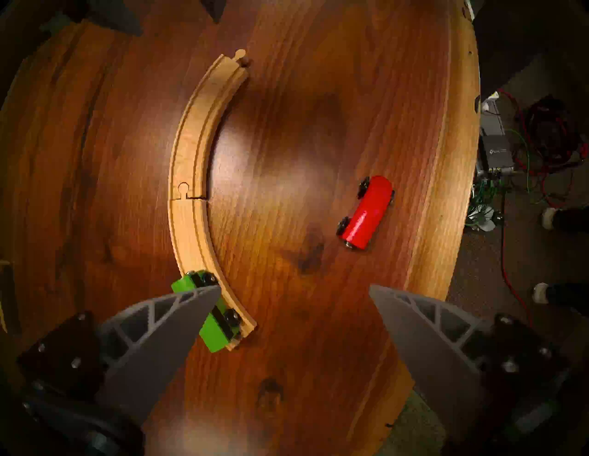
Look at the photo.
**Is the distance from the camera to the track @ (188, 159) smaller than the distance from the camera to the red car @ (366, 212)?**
Nope

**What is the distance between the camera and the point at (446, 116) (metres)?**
The depth is 0.205 metres.

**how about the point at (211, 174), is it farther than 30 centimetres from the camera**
Nope

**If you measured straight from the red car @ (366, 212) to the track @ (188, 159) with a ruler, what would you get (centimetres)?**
Roughly 18.3 centimetres.

